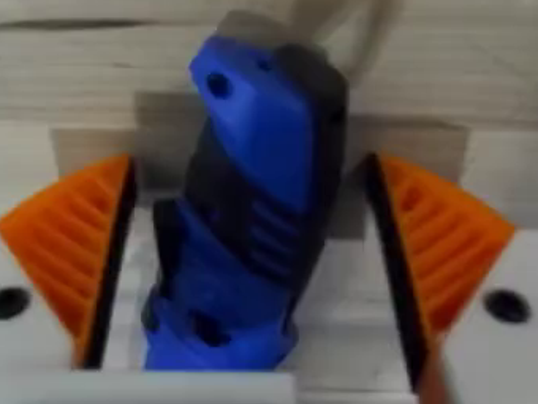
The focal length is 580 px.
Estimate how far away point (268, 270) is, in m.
0.176
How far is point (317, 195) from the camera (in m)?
0.162
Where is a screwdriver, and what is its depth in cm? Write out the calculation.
Position in the image: (244, 221)
Opposite edges: (182, 188), (330, 215)
Apparent size = sqrt((330 - 182)^2 + (215 - 188)^2) = 150 px
Actual size ≈ 4.4 cm
Distance = focal length * actual size / apparent size = 580 * 4.4 / 150 = 17.0 cm
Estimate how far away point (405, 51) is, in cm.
17.9
